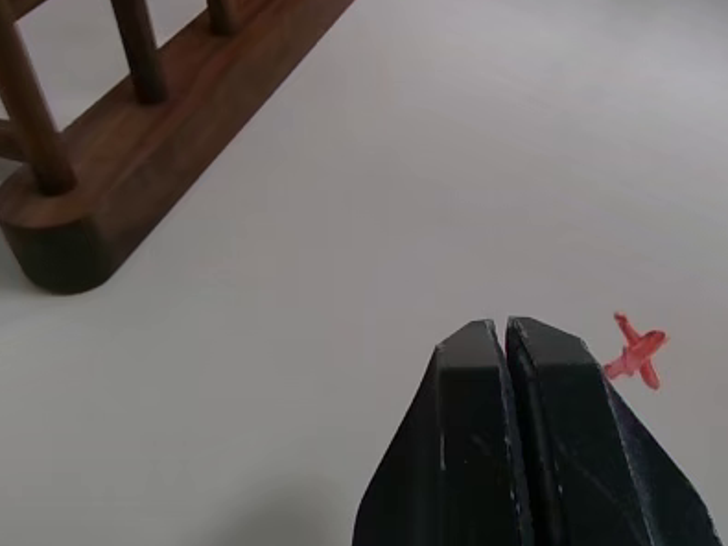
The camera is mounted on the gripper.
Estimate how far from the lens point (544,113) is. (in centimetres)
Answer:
22.2
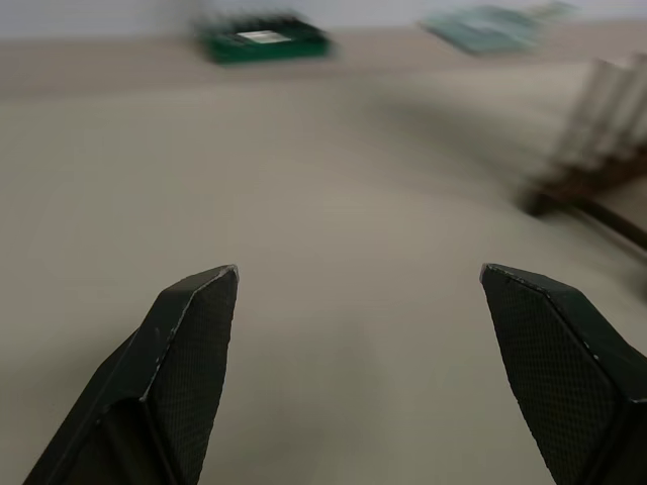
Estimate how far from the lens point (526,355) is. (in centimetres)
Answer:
8.2
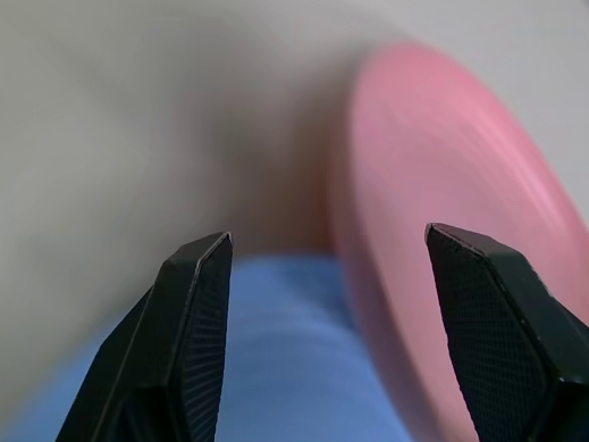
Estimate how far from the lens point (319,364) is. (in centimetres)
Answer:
15.0
